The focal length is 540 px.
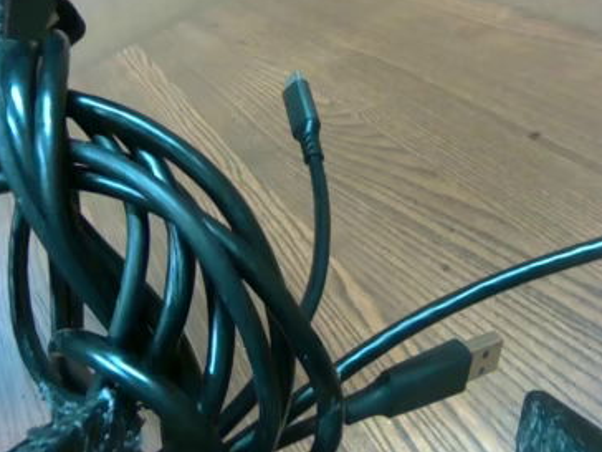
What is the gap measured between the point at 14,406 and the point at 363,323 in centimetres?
27.3

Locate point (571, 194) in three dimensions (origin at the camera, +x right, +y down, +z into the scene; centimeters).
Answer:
(20.7, -2.4, 39.6)

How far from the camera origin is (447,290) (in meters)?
0.370

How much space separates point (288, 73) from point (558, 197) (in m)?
0.389

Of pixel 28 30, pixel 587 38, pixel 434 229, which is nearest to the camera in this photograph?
pixel 28 30

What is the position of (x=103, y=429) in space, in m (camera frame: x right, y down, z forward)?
(-0.029, 0.030, 0.081)

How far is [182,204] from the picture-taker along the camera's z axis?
0.317 feet

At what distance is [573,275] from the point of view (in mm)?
347

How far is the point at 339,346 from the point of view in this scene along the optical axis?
1.199 feet

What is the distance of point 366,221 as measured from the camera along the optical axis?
1.456 ft

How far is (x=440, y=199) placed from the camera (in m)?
0.435

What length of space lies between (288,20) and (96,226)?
43.1cm

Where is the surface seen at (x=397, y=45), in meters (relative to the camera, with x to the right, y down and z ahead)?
(0.119, -0.219, 0.643)

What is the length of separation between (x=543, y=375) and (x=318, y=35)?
1.845ft

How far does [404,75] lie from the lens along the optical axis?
591 mm

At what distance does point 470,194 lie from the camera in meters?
0.429

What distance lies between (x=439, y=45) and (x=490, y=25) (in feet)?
0.213

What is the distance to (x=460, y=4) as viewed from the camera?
67.4cm

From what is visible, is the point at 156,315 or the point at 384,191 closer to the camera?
the point at 156,315

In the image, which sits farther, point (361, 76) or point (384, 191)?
point (361, 76)

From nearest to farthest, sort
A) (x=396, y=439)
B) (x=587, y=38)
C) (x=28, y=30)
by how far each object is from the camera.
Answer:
(x=28, y=30)
(x=396, y=439)
(x=587, y=38)

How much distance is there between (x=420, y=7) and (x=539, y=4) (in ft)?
0.530
